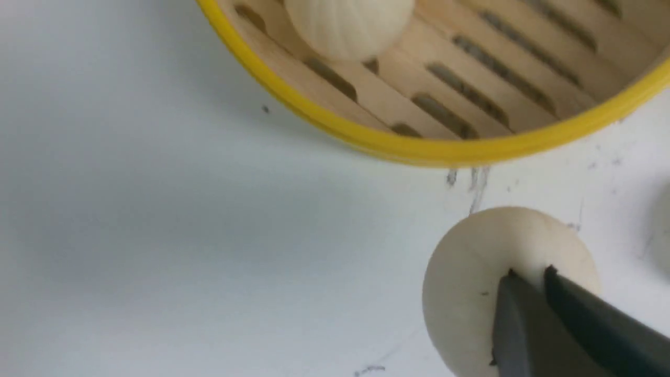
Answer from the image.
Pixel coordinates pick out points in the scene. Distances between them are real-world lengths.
Estimate the distance that separates the point at (128, 179) and the point at (643, 269). No need to be exact. Tell me briefly.
roughly 27 cm

Looking at this photo, what's the depth of the point at (184, 346)? No need to be exact. Tell me briefly.
Approximately 27 cm.

Depth reading at the point at (128, 179)? No need to be exact. Answer in a sentence.
The camera is 27 cm from the point at (128, 179).

is the point at (84, 312) closer than 14 cm to the camera
(yes/no)
No

Depth to the point at (643, 269), please. No need to be exact. Answer in a sentence.
It's 22 cm away.

Quick check: how far is the point at (421, 359) from the point at (184, 346)? No need to be exact. Answer in a sentence.
That's roughly 13 cm.

What's the z-distance of the point at (330, 64) from the camera? No need to be exact. Answer in a sentence.
It's about 21 cm away.

